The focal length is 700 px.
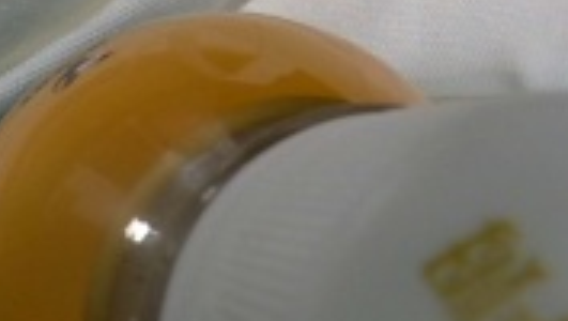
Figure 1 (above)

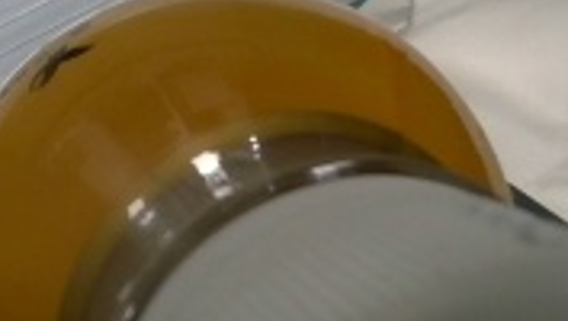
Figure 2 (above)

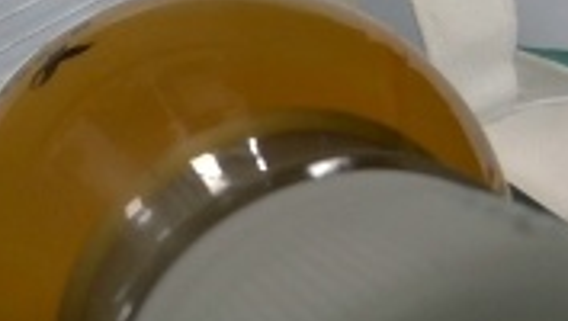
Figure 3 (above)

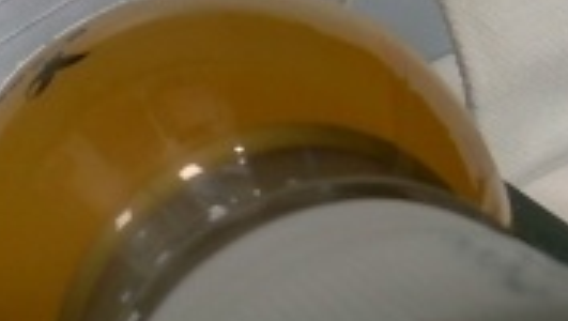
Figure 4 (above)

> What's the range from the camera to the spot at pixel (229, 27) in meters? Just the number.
0.083
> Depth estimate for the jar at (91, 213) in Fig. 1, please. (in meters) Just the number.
0.074
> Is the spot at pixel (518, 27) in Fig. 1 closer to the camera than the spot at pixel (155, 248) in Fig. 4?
no
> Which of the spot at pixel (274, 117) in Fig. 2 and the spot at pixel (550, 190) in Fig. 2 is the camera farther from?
spot at pixel (550, 190) in Fig. 2
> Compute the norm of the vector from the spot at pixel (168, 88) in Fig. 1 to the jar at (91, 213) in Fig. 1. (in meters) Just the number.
0.017
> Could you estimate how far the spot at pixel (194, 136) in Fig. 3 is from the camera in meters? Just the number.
0.076
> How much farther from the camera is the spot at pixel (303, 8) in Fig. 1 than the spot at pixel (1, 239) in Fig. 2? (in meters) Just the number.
0.065
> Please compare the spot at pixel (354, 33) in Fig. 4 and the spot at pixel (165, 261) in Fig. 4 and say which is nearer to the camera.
spot at pixel (165, 261) in Fig. 4
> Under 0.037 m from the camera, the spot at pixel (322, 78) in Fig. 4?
no
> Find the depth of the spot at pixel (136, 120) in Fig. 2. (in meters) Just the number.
0.077
